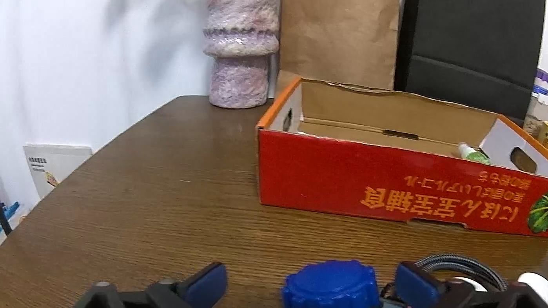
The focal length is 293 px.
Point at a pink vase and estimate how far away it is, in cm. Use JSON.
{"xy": [241, 41], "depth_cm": 40.7}
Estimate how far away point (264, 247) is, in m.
0.213
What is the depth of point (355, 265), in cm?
16.2
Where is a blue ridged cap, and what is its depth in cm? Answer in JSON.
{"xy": [331, 294], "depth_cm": 13.9}
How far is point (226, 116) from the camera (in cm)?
44.8
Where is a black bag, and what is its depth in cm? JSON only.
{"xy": [470, 37], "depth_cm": 38.5}
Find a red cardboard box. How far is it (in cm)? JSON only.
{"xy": [392, 182], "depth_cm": 22.8}
